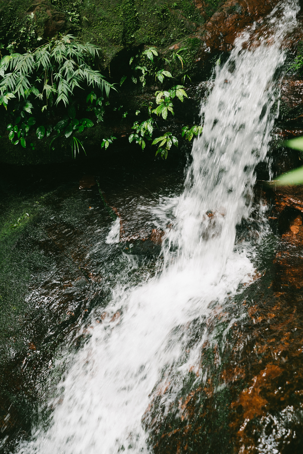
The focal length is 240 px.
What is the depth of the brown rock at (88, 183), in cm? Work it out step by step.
Edge pixels: (79, 182), (96, 182)
Real size ≈ 25.9 cm
Size in pixels = 96 - 79 = 17 px
Distance from the camera = focal length · real size / size in pixels = 240 · 25.9 / 17 = 365.6 cm
